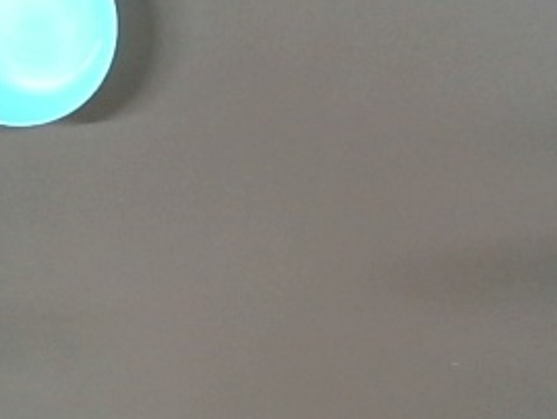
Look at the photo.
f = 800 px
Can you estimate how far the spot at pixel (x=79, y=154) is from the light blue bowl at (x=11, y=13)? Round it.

About 9 cm apart.

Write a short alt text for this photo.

Turquoise dish on a grey-brown surface

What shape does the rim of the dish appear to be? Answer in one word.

Round

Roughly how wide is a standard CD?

A standard CD is about 12 centimetres across.

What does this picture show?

A bright turquoise dish is partly visible in the top left corner of a mostly empty, plain grey-brown surface.

